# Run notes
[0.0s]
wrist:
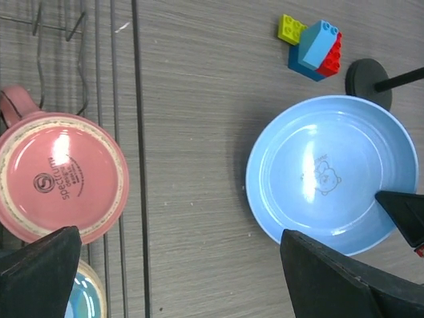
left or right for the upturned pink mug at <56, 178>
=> Left, judging by the image.
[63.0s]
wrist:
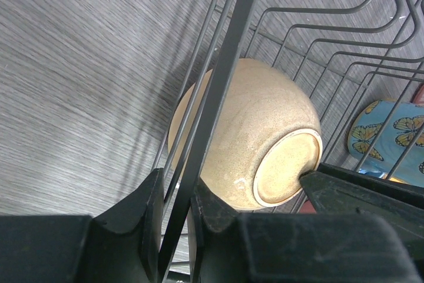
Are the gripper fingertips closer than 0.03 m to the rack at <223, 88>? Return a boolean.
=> False
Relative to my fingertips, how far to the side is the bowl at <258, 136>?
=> It's 0.050 m to the right.
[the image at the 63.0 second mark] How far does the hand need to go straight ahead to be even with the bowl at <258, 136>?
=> About 0.016 m.
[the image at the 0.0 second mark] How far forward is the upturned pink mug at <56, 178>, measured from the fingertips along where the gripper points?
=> I'd say 0.062 m.
